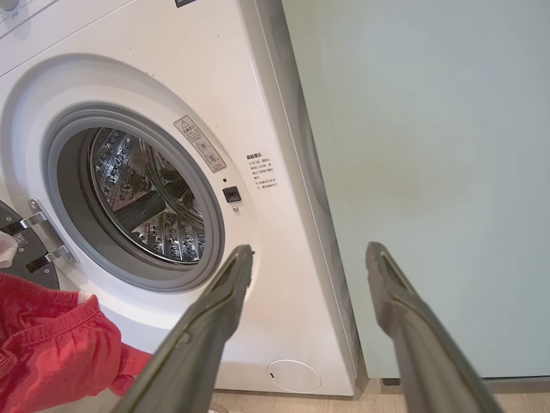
Operator: How far is point (x=389, y=86) from me, looking through this camera? Answer in a sentence.
Robot: Point (x=389, y=86) sits about 28.6cm away.
Operator: I need to know if point (x=275, y=281) is closer than 20cm to the camera. (Y/N)
Robot: N
Operator: From this vantage point, how far off is point (x=452, y=197)? Answer in a sentence.
Robot: It's roughly 31.9cm from the lens.
Operator: In this image, is point (x=86, y=356) over 40cm away from the camera? (Y/N)
Robot: N
Operator: Distance between point (x=337, y=120) and point (x=389, y=86) please
Answer in a sentence.
Robot: It comes to 6.6cm.
Operator: Estimate depth: point (x=547, y=163). Tell me briefly.
Robot: Depth: 27.4cm.
Operator: Check whether the distance from the camera to point (x=337, y=120) is below 80cm. (Y/N)
Robot: Y
Operator: Where along the depth axis is point (x=35, y=33), counting from the camera? Tell me briefly.
Robot: Maybe 37.4cm.
